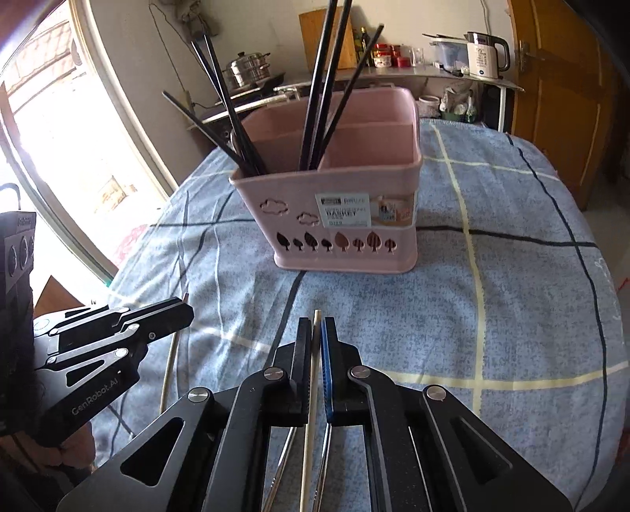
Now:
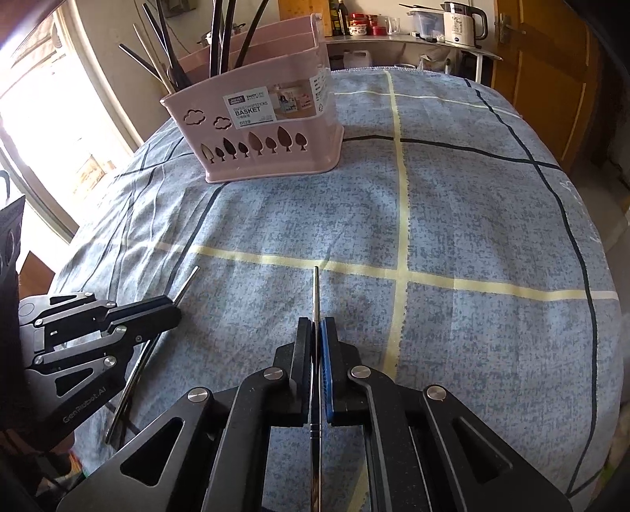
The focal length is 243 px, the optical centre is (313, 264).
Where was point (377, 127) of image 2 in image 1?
[446, 214]
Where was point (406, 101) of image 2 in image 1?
[462, 171]
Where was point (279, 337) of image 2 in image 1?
hidden
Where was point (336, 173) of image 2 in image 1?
[419, 276]
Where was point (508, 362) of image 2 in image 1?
[541, 437]
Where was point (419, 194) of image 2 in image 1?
[492, 305]
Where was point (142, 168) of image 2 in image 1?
[185, 223]
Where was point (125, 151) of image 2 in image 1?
[148, 176]
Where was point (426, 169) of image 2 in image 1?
[495, 272]
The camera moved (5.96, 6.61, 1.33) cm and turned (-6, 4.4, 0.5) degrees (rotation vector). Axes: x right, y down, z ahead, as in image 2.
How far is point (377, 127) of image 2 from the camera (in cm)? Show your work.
Same point in image 1: (446, 214)
Lens distortion: too large to triangulate
Depth by eye ≈ 22.8 cm
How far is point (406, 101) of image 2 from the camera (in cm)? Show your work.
Same point in image 1: (462, 171)
Lens distortion: too large to triangulate
Depth by eye ≈ 26.2 cm
